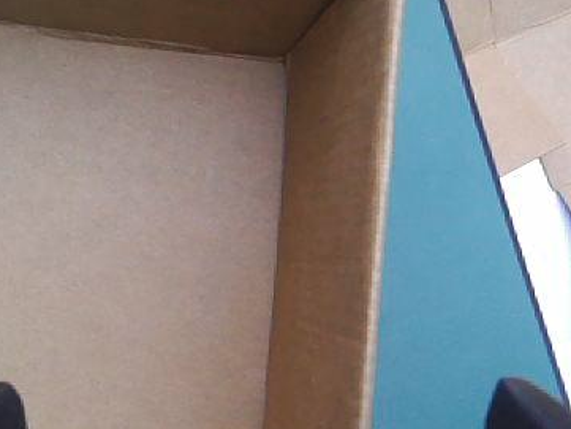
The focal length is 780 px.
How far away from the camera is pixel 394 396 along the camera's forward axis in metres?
0.294

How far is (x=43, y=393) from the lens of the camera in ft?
0.909

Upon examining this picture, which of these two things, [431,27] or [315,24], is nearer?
[315,24]

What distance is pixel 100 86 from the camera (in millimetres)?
290

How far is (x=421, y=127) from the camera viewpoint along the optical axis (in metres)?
0.306

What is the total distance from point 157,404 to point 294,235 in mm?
80

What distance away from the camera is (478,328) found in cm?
30.1

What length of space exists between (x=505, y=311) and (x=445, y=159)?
6.2cm

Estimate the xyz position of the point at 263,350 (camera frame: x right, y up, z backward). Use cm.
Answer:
(-0.8, -5.0, -28.8)

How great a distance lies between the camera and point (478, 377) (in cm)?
29.9

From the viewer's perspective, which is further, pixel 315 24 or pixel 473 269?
pixel 473 269

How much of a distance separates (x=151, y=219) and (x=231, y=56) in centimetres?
6.9

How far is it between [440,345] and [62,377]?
0.141 metres

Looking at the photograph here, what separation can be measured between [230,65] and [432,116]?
0.265ft

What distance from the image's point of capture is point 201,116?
29.3cm

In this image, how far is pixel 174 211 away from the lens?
289 mm

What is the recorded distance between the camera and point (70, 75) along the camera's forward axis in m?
0.289

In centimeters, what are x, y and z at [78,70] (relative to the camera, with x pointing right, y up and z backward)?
(-7.7, 5.4, -28.9)

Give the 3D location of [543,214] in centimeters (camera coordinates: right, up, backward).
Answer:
(15.0, 0.0, -46.6)
